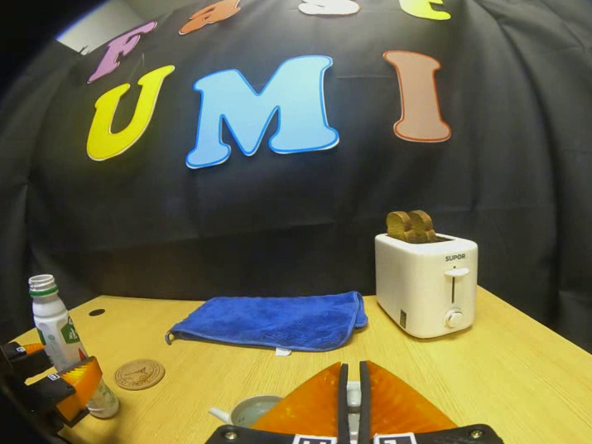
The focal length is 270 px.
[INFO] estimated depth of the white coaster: not found
